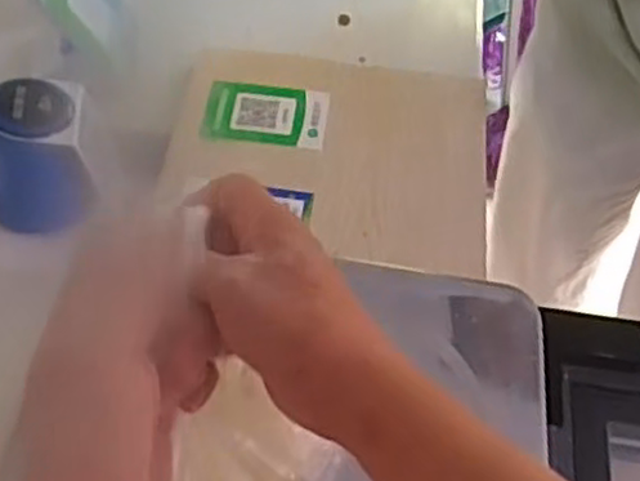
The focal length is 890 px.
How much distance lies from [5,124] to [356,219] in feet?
1.017

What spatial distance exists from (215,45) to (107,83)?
0.441 ft

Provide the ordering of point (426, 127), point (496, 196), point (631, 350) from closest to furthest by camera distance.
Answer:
point (631, 350), point (426, 127), point (496, 196)

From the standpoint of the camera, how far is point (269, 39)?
95.1 cm

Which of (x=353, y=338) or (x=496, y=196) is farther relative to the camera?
(x=496, y=196)

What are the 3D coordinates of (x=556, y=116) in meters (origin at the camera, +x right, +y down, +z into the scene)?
(0.278, -0.146, 1.043)

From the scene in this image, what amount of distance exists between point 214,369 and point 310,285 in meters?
0.089

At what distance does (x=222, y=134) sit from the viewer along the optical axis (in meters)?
0.844

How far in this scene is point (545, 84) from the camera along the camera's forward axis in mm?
1032

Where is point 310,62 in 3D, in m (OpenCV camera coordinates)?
(-0.010, -0.187, 0.924)

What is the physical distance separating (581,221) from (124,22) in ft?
2.151

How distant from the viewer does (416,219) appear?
80.5 centimetres

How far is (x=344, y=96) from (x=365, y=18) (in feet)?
0.535

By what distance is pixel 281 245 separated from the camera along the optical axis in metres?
0.405

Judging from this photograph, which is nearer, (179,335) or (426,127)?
(179,335)

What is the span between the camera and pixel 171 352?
41.0cm

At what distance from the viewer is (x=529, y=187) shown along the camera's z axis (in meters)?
1.186

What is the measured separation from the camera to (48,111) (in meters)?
0.721

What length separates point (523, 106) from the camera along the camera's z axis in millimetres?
1075

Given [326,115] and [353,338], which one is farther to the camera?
[326,115]

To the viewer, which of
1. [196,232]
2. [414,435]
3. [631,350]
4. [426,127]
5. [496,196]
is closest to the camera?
[414,435]

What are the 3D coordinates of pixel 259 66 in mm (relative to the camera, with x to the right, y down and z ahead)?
(-63, -182, 916)

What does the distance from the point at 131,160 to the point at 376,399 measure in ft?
1.626
